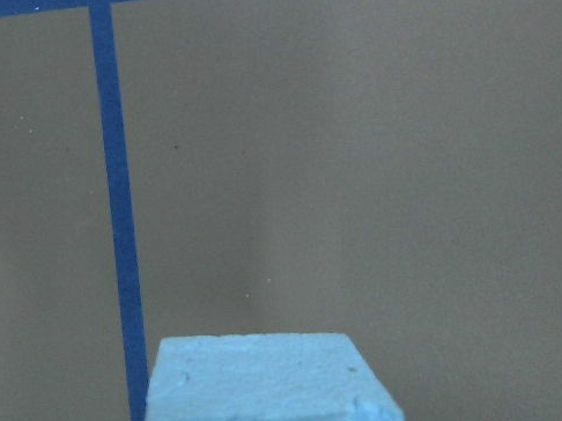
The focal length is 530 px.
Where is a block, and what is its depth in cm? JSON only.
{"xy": [254, 384], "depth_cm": 10.7}
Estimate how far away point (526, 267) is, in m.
0.231
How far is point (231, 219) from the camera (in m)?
0.238
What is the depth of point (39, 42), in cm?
24.3
